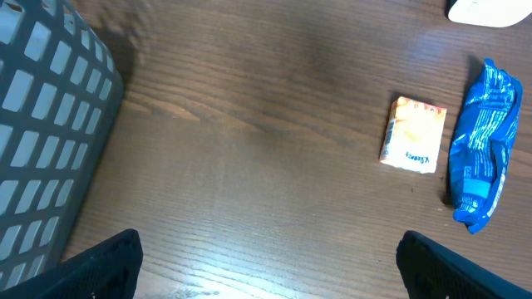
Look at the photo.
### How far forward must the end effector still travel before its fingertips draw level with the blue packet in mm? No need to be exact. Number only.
211

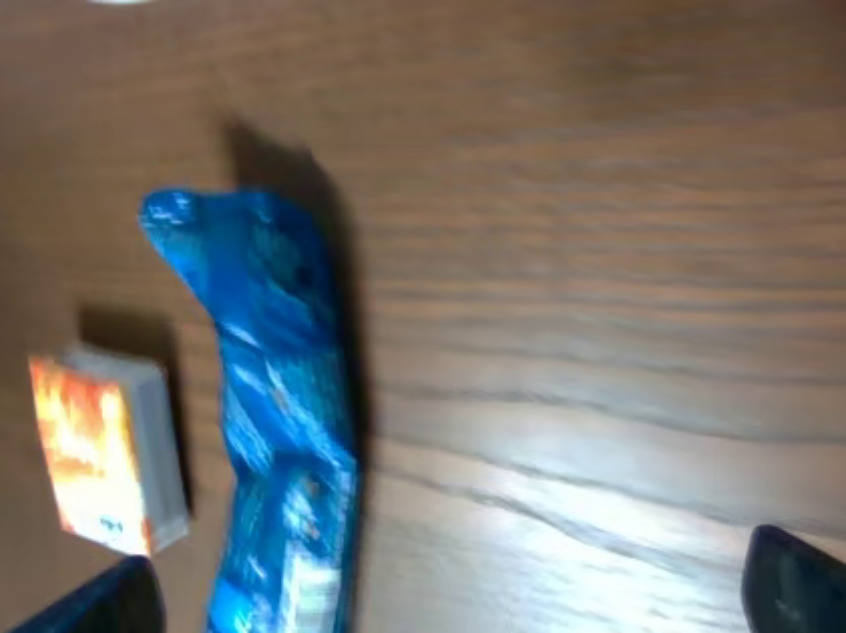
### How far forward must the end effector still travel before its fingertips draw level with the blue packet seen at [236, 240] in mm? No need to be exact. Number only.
116

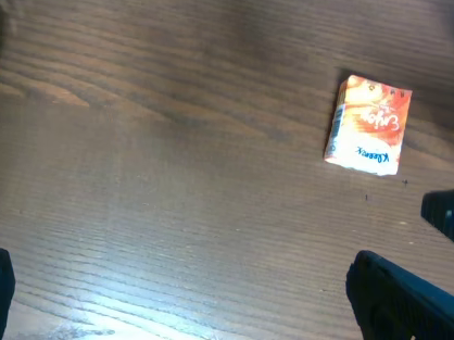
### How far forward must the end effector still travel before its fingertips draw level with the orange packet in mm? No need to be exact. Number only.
195

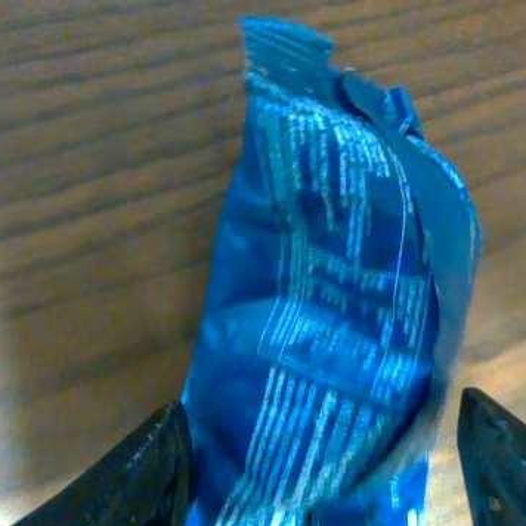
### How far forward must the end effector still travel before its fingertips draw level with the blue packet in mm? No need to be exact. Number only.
7

